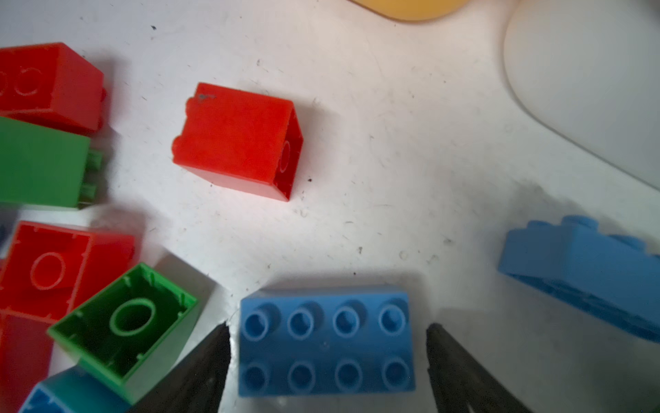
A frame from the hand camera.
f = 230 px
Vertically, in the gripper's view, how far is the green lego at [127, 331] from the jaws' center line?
up by 0.4 cm
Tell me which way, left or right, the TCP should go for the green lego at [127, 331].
left
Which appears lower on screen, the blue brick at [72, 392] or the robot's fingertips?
the blue brick at [72, 392]
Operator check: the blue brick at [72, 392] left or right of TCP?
left
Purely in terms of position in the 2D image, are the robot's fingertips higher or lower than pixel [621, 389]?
higher
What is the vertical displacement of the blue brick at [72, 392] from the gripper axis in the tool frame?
down by 0.9 cm
